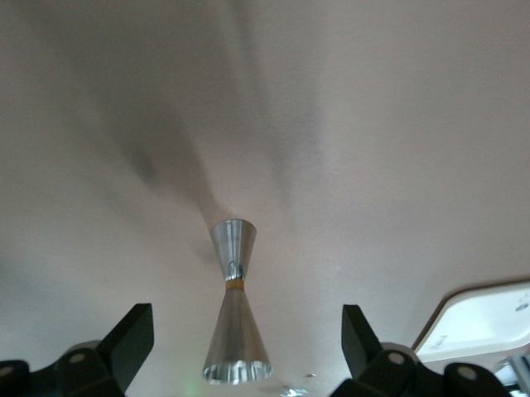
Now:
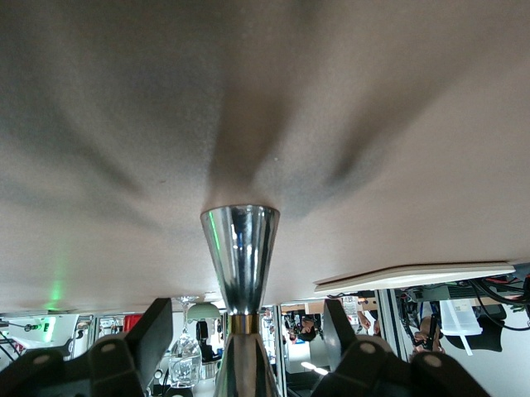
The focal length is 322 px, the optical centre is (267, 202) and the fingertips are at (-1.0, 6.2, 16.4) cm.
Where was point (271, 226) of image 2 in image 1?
[248, 235]
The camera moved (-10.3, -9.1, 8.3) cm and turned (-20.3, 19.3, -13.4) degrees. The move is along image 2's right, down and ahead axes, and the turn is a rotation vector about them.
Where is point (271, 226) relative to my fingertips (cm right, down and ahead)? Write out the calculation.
Match in image 1: (248, 235)
Lens distortion: small
Without the rotation = (248, 235) rotated by (20.3, -19.3, 13.4) degrees = (136, 97)
Disparity in x = 136 - 271 = -135 px
Pixels from centre = 136 - 267 = -131 px
Depth = (focal length · move right - pixels from centre · move ahead) / disparity = (322 · (-10.3) - (-131) · 8.3) / (-135) = (-3316.6 - (-1087.3)) / (-135) = -2229.3 / (-135) = 16.5 cm
Right of the camera = (x - centre x) · depth / focal length = (271 - 267) · 16.5 / 322 = 0.2 cm
Down from the camera = (y - centre y) · depth / focal length = (226 - 202) · 16.5 / 322 = 1.2 cm
From the fingertips = (right, down, depth) - fingertips = (0.2, 1.2, 16.5) - (-1.0, 6.2, 16.4) = (1.2, -5.0, 0.1) cm
Between the fingers? no
